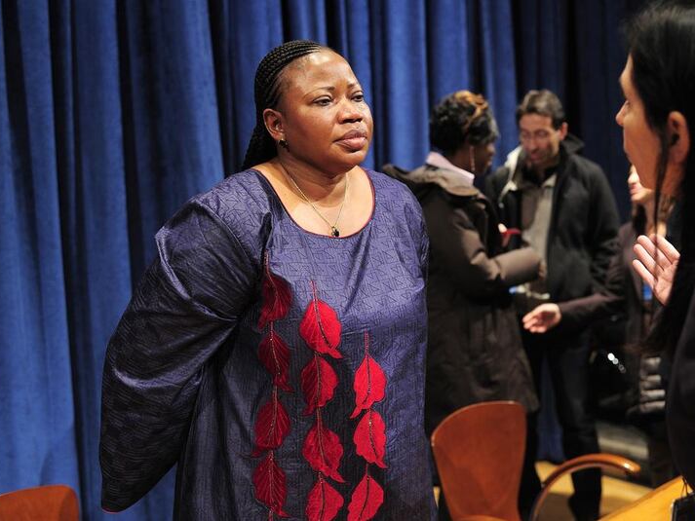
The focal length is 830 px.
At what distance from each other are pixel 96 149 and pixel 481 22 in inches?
80.2

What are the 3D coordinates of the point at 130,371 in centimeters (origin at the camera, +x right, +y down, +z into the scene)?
(-40, 21, 155)

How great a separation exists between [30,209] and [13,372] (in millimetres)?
490

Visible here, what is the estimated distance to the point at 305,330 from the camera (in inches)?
59.9

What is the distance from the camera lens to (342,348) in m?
1.55

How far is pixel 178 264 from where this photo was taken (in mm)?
1508

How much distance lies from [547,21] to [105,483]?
328 centimetres

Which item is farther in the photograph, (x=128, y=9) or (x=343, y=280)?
(x=128, y=9)

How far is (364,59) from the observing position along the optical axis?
335cm

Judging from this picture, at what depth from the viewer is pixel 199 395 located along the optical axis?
1595mm

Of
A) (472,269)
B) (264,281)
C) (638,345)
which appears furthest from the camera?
(472,269)

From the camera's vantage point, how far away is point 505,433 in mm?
2267

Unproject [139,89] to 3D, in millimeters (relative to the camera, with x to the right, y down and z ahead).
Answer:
(-681, -562, 2735)

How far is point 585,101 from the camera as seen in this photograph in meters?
4.41

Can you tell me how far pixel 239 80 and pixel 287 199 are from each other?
1418 millimetres

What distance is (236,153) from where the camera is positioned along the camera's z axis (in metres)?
2.97

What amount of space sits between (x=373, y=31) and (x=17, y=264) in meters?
1.74

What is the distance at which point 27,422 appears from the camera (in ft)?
8.25

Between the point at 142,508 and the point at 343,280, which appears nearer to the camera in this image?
the point at 343,280

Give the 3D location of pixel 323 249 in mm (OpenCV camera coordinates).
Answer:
(-46, -20, 1579)

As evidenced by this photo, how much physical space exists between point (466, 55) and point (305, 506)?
8.74 feet

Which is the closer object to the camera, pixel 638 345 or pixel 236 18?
pixel 638 345

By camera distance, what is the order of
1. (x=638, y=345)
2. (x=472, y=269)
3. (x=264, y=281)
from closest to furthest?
(x=638, y=345) → (x=264, y=281) → (x=472, y=269)
